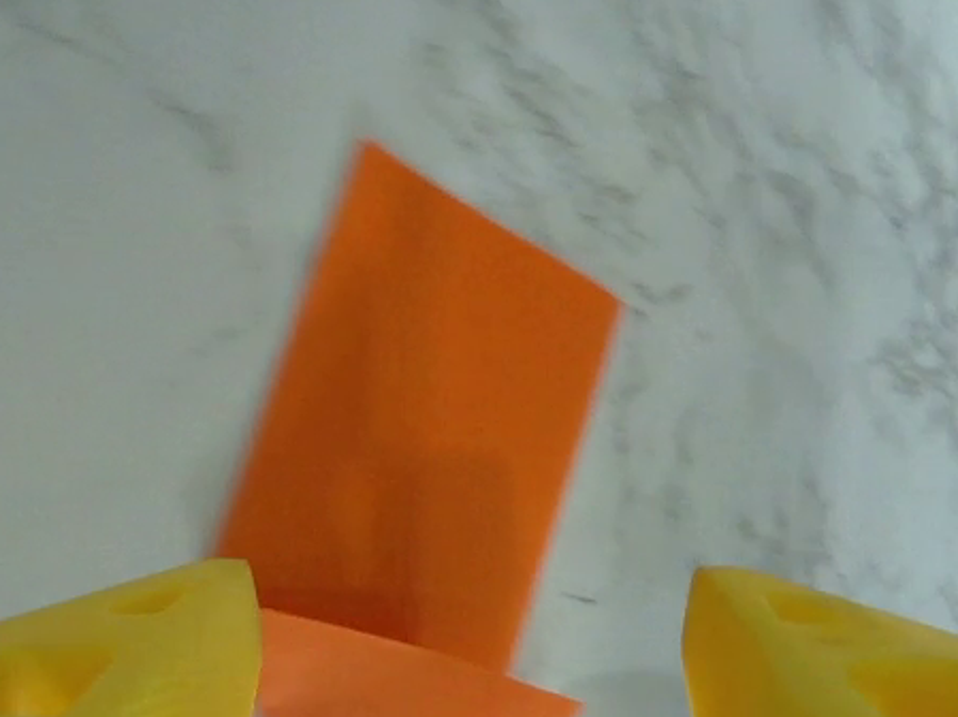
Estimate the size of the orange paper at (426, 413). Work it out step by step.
Real size ≈ 10.0 cm
Edge pixels: (355, 628), (490, 223)
Size in pixels = √((490 - 355)² + (628 - 223)²) = 427 px
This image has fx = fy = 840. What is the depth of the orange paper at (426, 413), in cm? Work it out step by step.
Distance from the camera = focal length · real size / size in pixels = 840 · 10.0 / 427 = 19.7 cm
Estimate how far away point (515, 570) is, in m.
0.23
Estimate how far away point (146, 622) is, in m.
0.07
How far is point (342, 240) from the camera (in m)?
0.18
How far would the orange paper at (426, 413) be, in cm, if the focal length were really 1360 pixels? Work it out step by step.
Distance from the camera = focal length · real size / size in pixels = 1360 · 10.0 / 427 = 31.9 cm
